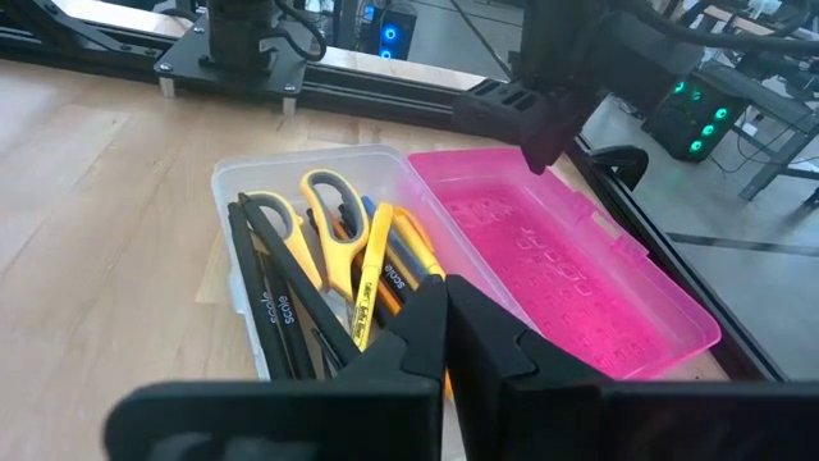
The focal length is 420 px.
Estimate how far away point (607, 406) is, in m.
0.037
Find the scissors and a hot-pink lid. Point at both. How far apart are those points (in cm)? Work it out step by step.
Scissors: pixel (321, 231), depth ≈ 25.3 cm
Hot-pink lid: pixel (563, 274), depth ≈ 31.0 cm
Difference across the image ≈ 17.2 cm
Depth difference = 31.0 - 25.3 = 5.7 cm
Distance = √(difference across the image² + depth difference²) = √(17.2² + 5.7²) = 18.1 cm
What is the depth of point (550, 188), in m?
0.361
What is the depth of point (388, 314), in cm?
23.8
